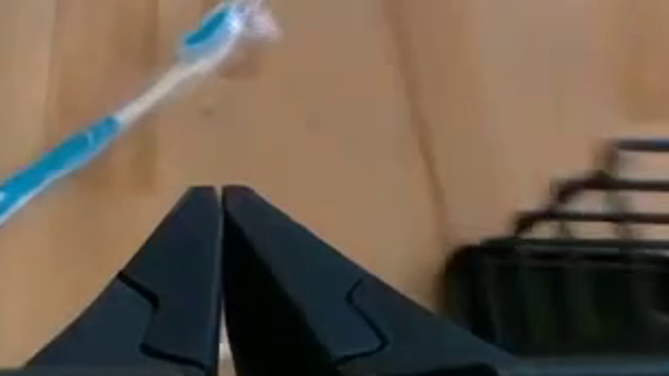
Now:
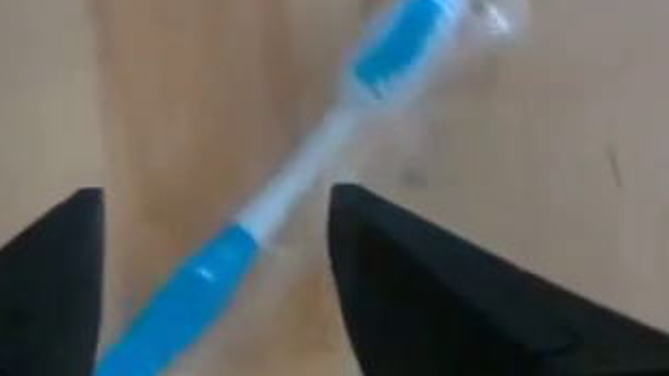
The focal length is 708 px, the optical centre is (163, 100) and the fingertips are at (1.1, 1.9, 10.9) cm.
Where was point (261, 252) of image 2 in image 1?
[121, 131]
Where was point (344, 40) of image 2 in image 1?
[184, 29]
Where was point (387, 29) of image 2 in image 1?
[206, 21]
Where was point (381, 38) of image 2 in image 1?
[202, 25]
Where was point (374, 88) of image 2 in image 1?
[195, 49]
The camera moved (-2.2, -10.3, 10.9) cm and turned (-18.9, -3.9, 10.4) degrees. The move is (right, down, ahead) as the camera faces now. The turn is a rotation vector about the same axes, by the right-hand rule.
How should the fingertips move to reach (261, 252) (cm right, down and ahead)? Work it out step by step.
Same point in image 1: (121, 131)
Lens distortion: small
With the camera's turn undone = (121, 131) rotated by (18.9, 3.9, -10.4) degrees = (153, -104)
Shift in y = -104 - 252 = -356 px
Pixels from centre = -104 - 100 = -204 px
Depth = (focal length * move down - pixels from centre * move ahead) / shift = (708 * (-10.3) - (-204) * 10.9) / (-356) = (-7292.4 - (-2223.6)) / (-356) = -5068.8 / (-356) = 14.2 cm
Right of the camera = (x - centre x) * depth / focal length = (261 - 163) * 14.2 / 708 = 2.0 cm
Down from the camera = (y - centre y) * depth / focal length = (252 - 100) * 14.2 / 708 = 3.0 cm
Offset = (right, down, depth) - fingertips = (2.0, 3.0, 14.2) - (1.1, 1.9, 10.9) = (0.9, 1.1, 3.3) cm
If I closed now, would that point be between the fingertips? no
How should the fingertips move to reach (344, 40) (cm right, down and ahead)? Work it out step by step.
Same point in image 1: (184, 29)
Lens distortion: small
With the camera's turn undone = (184, 29) rotated by (18.9, 3.9, -10.4) degrees = (200, -232)
Shift in y = -232 - 40 = -272 px
Pixels from centre = -232 - 100 = -332 px
Depth = (focal length * move down - pixels from centre * move ahead) / shift = (708 * (-10.3) - (-332) * 10.9) / (-272) = (-7292.4 - (-3618.8)) / (-272) = -3673.6 / (-272) = 13.5 cm
Right of the camera = (x - centre x) * depth / focal length = (344 - 163) * 13.5 / 708 = 3.5 cm
Down from the camera = (y - centre y) * depth / focal length = (40 - 100) * 13.5 / 708 = -1.1 cm
Offset = (right, down, depth) - fingertips = (3.5, -1.1, 13.5) - (1.1, 1.9, 10.9) = (2.4, -3.0, 2.6) cm
If I closed now, would that point be between the fingertips? no
